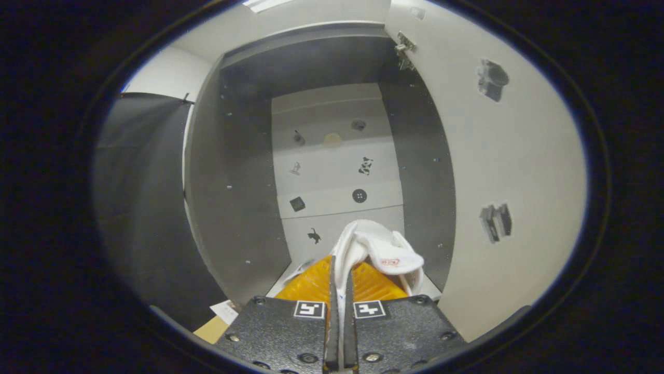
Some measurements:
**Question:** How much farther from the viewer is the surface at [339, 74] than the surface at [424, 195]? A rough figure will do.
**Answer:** The surface at [339, 74] is farther from the camera than the surface at [424, 195] by 7 centimetres.

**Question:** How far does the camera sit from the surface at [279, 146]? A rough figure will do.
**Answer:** The surface at [279, 146] sits 45 centimetres from the camera.

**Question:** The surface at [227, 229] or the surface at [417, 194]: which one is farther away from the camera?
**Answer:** Comparing how far the surface at [227, 229] and the surface at [417, 194] are from the camera, the farther is the surface at [417, 194].

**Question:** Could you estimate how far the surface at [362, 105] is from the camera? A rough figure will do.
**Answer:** Measured from the camera, the surface at [362, 105] is 42 centimetres away.

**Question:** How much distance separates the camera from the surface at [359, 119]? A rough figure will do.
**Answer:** The photo places the surface at [359, 119] at a depth of 42 centimetres.

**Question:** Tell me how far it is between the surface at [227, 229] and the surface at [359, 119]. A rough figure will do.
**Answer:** Straight-line distance, the surface at [227, 229] to the surface at [359, 119]: 44 centimetres.

